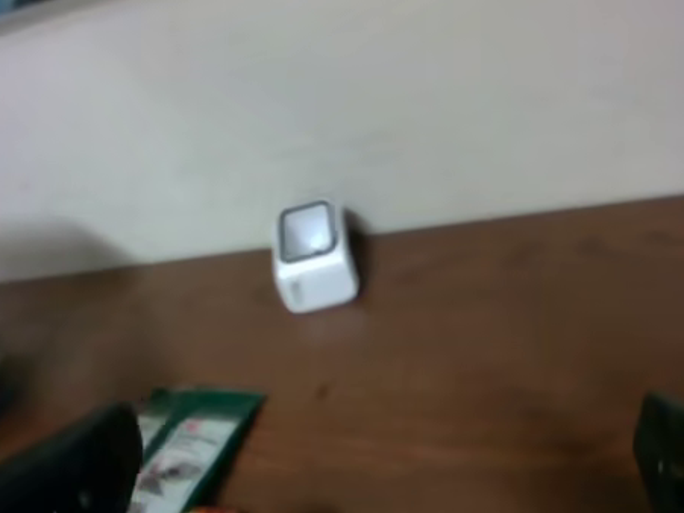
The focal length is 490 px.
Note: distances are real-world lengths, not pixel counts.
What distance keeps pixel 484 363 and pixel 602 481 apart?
0.472 ft

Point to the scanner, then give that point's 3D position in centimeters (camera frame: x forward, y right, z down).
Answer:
(311, 258), at (57.8, -3.4, 0.3)

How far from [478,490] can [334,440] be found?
0.453ft

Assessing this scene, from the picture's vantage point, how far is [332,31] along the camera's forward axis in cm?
53.6

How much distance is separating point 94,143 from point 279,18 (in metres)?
0.33

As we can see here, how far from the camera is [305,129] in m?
0.62

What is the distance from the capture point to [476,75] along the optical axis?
532 mm

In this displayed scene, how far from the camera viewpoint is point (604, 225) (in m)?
0.56

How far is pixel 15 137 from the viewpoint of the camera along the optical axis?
712 millimetres

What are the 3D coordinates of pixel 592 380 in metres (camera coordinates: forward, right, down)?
(0.414, 0.220, 0.108)

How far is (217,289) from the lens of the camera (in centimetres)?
70.2

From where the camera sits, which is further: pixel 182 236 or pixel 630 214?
pixel 182 236

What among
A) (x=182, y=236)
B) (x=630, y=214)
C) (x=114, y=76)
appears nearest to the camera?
(x=630, y=214)

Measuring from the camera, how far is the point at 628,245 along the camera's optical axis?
52.2cm

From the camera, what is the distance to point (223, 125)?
0.64m

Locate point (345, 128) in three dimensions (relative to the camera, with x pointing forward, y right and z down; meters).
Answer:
(0.606, 0.005, -0.157)

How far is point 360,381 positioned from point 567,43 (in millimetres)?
409

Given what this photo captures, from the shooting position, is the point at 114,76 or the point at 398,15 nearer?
the point at 398,15
